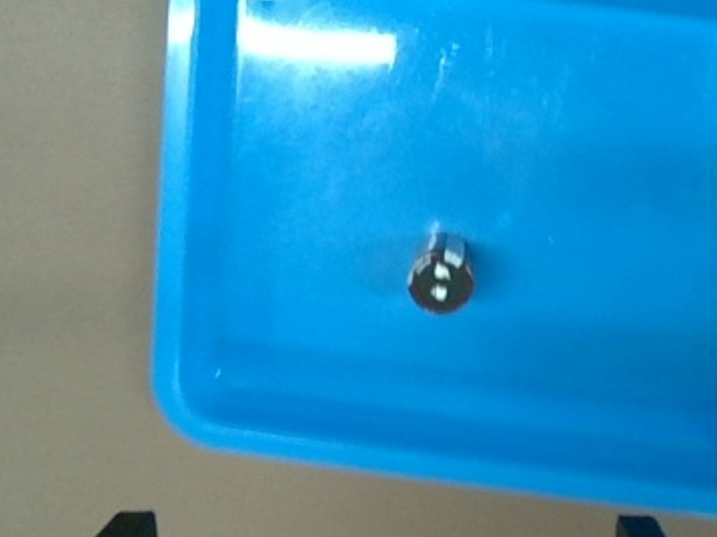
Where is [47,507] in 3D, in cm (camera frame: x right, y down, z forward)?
(-17.6, 13.7, 46.0)

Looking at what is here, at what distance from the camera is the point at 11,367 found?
1.454 ft

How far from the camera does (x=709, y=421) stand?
39.6cm

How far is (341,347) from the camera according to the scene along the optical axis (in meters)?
0.414

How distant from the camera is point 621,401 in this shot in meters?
0.401

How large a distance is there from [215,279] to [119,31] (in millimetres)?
131

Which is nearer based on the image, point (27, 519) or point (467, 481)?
point (467, 481)

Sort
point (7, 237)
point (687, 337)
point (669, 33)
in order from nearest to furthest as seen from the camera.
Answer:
point (669, 33)
point (687, 337)
point (7, 237)

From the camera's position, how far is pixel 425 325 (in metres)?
0.405

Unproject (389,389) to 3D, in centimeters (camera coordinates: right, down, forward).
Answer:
(1.7, 6.5, 41.6)

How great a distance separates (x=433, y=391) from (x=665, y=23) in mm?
219

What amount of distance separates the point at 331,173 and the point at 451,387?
0.423ft

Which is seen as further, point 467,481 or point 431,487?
point 431,487

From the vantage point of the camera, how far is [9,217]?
0.424 meters

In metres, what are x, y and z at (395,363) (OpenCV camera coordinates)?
(0.020, 0.050, 0.413)

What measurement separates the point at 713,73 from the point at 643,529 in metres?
0.289

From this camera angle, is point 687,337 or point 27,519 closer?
point 687,337

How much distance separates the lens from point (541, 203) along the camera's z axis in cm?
38.3

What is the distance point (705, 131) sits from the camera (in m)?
0.365

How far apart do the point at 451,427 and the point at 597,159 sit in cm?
15.8

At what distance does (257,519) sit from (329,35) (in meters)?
0.267

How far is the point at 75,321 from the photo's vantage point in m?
0.432

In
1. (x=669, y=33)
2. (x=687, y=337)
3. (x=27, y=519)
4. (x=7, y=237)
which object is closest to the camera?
(x=669, y=33)
